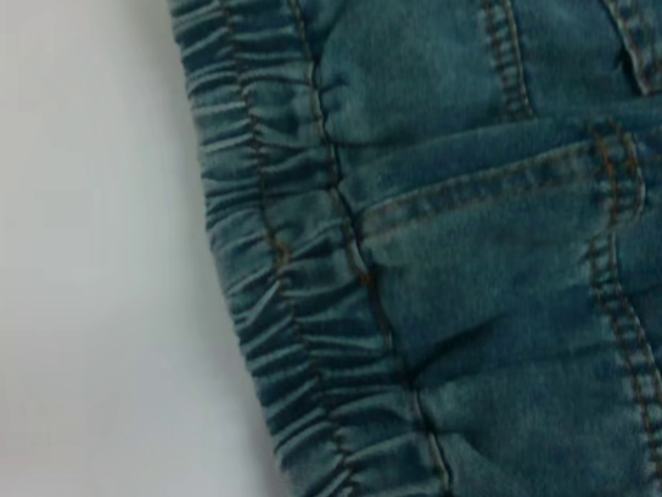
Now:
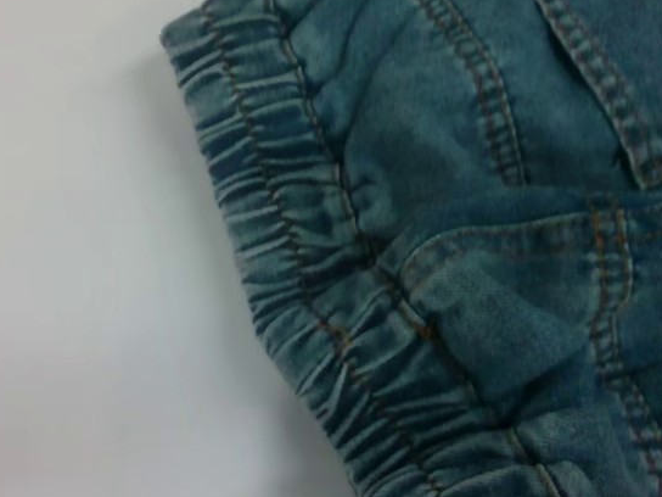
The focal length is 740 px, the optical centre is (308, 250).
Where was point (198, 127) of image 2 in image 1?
[174, 13]
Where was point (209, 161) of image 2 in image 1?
[183, 51]
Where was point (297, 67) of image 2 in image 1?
out of view
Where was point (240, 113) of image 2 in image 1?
[218, 1]
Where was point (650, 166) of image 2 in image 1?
[653, 70]
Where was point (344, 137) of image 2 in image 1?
[327, 32]
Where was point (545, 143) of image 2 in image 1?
[545, 40]
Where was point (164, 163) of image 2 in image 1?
[135, 57]
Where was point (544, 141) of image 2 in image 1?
[544, 39]
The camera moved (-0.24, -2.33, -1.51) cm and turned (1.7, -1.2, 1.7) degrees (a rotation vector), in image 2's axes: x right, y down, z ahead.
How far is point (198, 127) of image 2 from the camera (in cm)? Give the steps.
Match in image 1: (174, 13)
Lens distortion: small
With the camera's turn undone = (174, 13) rotated by (-1.7, 1.2, -1.7) degrees = (185, 42)
Disparity in y = 42 - 127 = -85 px
Pixels from centre = 42 - 250 = -208 px
Depth = (focal length * move down - pixels from centre * move ahead) / disparity = (740 * (-2.33) - (-208) * (-1.51)) / (-85) = (-1724.2 - 314.08) / (-85) = -2038.28 / (-85) = 24.0 cm
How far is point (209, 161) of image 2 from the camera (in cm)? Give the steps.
Match in image 1: (183, 51)
Lens distortion: small
With the camera's turn undone = (183, 51) rotated by (-1.7, 1.2, -1.7) degrees = (194, 79)
Disparity in y = 79 - 161 = -82 px
Pixels from centre = 79 - 250 = -171 px
Depth = (focal length * move down - pixels from centre * move ahead) / disparity = (740 * (-2.33) - (-171) * (-1.51)) / (-82) = (-1724.2 - 258.21) / (-82) = -1982.41 / (-82) = 24.2 cm
